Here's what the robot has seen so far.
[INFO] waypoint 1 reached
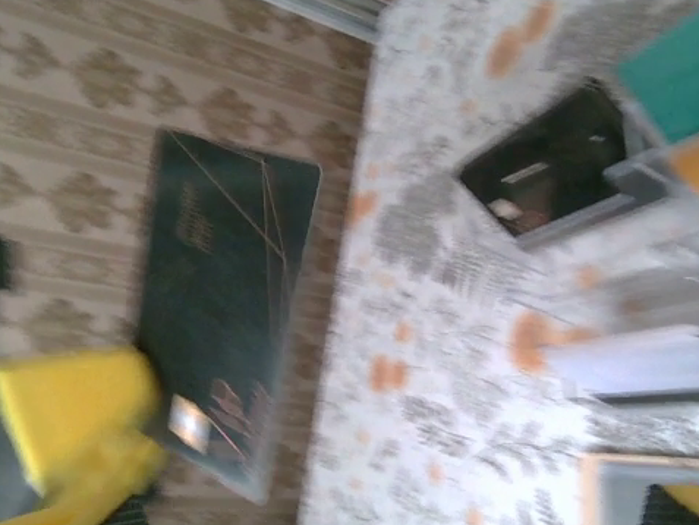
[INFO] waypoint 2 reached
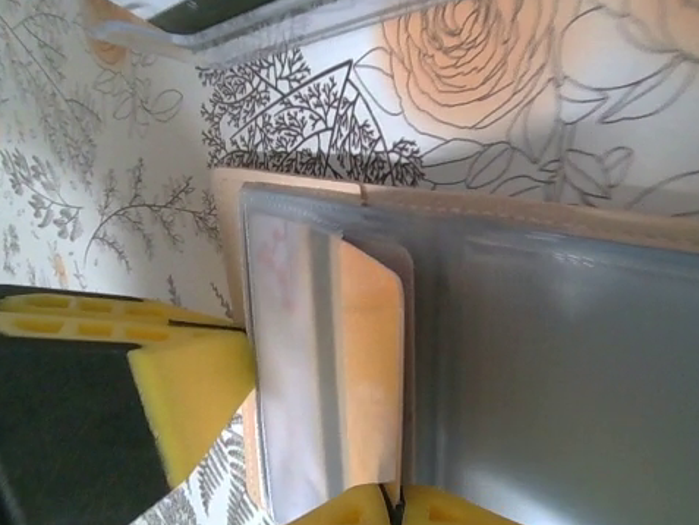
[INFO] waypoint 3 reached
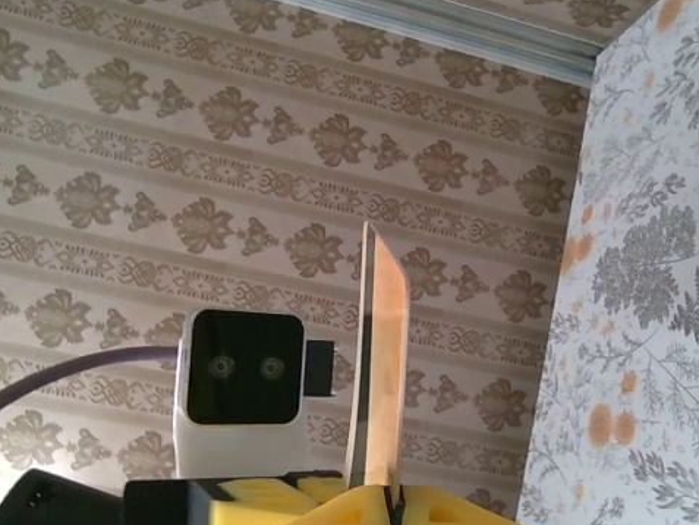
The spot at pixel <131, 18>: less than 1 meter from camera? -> Yes
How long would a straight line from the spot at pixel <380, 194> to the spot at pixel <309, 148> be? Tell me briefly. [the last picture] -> I'd say 0.104 meters.
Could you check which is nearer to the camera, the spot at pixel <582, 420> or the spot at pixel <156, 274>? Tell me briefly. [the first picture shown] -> The spot at pixel <156, 274> is closest.
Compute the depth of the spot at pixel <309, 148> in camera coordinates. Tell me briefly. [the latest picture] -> That's 0.726 meters.
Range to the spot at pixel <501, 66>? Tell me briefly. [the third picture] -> Around 0.759 meters.
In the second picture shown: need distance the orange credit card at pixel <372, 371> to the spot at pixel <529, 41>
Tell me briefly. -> 0.065 meters
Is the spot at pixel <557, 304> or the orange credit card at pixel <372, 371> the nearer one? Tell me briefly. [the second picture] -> The closer one is the spot at pixel <557, 304>.
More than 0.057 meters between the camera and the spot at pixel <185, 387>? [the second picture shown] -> Yes
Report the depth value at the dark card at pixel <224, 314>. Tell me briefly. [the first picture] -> Depth: 0.145 meters.
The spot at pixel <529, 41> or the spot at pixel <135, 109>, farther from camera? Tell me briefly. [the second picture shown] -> The spot at pixel <135, 109> sits farther back.
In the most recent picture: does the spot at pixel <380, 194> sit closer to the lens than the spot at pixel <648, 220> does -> No
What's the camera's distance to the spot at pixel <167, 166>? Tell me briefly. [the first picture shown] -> Roughly 0.153 meters from the viewpoint.
